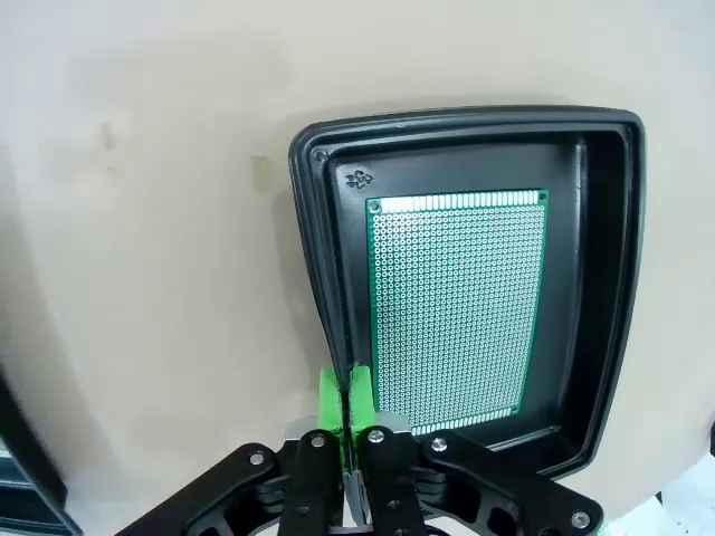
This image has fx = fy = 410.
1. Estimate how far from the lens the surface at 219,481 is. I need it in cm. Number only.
8.6
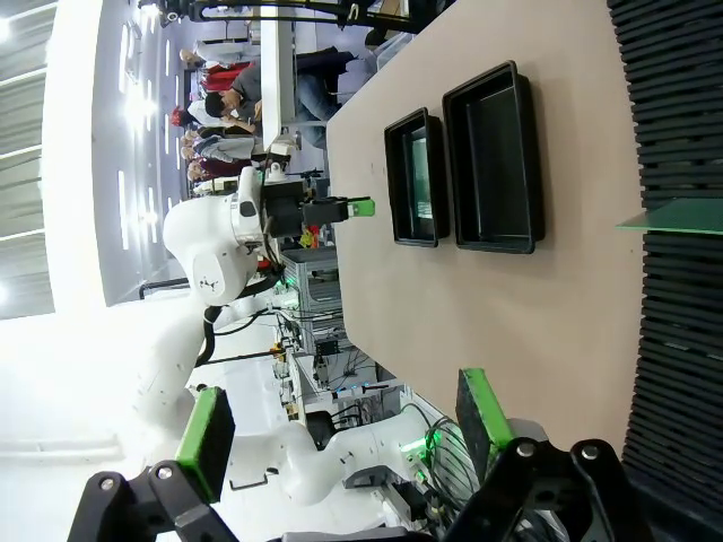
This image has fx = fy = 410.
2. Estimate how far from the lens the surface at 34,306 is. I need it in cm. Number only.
317.6
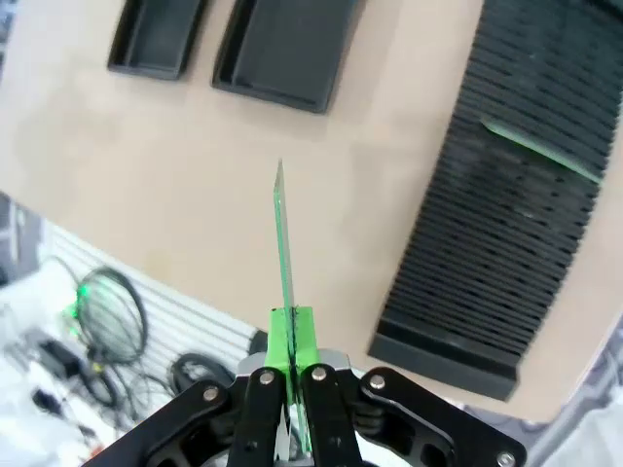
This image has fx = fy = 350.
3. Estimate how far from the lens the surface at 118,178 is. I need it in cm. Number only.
45.6
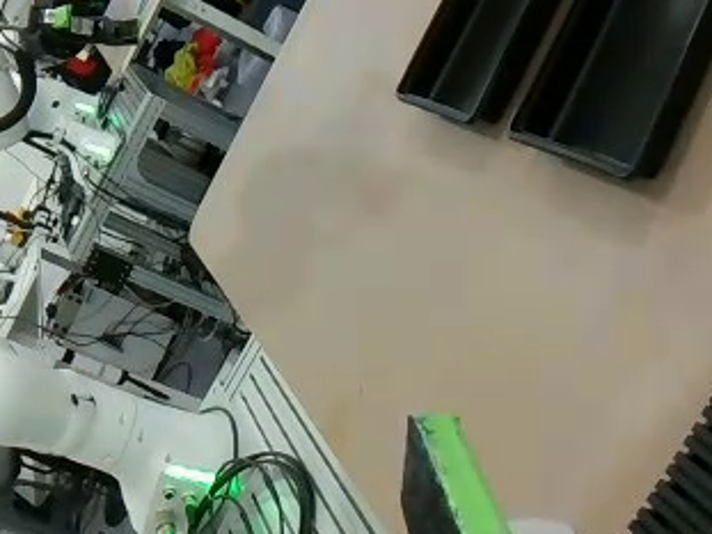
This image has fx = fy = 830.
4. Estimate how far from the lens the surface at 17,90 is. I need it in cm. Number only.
101.2
